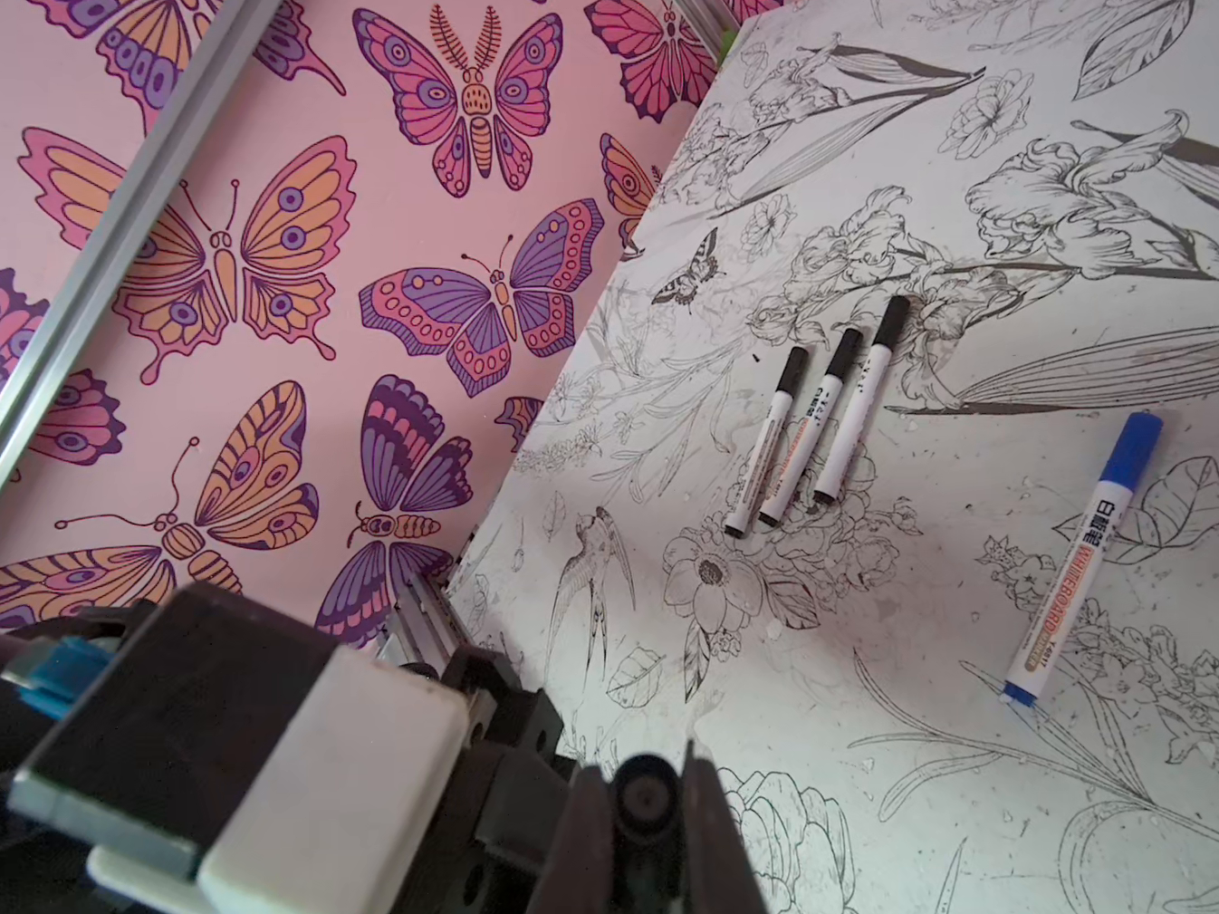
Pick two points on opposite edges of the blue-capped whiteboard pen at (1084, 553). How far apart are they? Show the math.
Physical size ≈ 13.7 cm
Endpoints: (1016, 700), (1150, 414)
Size in the image = √((1150 - 1016)² + (700 - 414)²) = 316 px
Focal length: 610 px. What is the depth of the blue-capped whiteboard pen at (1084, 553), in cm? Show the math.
Depth = focal length × physical size / size in the image = 610 × 13.7 / 316 = 26.4 cm
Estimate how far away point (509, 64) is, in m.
0.64
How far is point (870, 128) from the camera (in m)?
0.49
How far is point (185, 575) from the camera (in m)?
0.61
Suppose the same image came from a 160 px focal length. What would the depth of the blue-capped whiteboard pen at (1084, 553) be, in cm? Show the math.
Depth = focal length × physical size / size in the image = 160 × 13.7 / 316 = 6.9 cm
